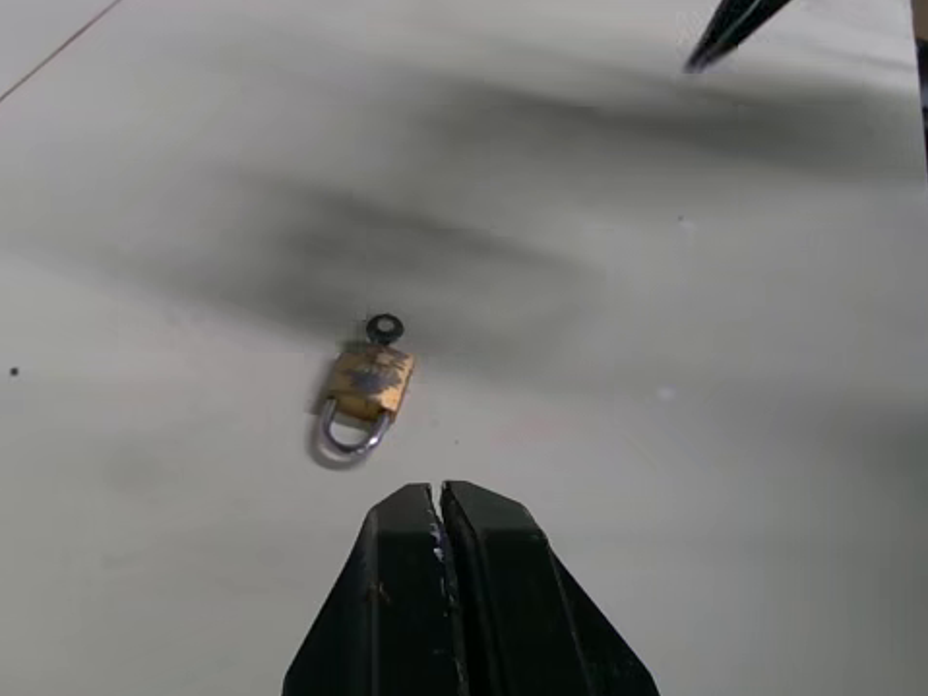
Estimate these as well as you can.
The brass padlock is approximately 0.022 meters in width.
